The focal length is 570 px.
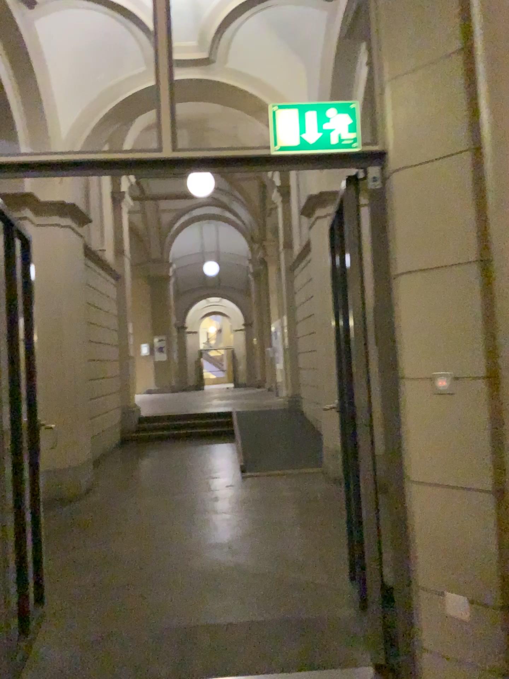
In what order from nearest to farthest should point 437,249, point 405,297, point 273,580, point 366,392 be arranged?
point 437,249, point 405,297, point 366,392, point 273,580

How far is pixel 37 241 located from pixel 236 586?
246 cm

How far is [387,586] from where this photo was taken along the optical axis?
2336mm

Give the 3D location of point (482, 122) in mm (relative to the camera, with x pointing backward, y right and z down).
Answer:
(-1695, 686, -629)

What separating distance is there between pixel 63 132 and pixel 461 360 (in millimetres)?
1803

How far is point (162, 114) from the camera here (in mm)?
2316

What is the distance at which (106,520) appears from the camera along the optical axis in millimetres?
4688

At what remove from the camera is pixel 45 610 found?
3027mm

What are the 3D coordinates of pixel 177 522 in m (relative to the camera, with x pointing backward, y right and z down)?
(-4.58, -0.61, 1.54)

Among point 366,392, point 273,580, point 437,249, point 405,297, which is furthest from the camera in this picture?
point 273,580

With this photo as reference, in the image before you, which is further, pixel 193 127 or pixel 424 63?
pixel 193 127

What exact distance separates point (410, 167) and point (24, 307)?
2040 mm

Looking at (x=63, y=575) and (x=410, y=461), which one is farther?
(x=63, y=575)

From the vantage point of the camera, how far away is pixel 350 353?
9.10ft

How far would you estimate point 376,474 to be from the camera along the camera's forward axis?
7.93 ft

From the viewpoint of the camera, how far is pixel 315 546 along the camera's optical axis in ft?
12.7

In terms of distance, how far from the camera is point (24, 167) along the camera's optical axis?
7.38 ft

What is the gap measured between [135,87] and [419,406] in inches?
67.4

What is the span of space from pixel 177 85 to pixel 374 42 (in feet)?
2.73

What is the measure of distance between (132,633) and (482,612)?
1.69m

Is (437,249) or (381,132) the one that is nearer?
(437,249)

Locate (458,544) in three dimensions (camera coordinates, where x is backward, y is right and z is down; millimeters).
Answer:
(-2020, 732, 755)

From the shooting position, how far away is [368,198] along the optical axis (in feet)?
8.02
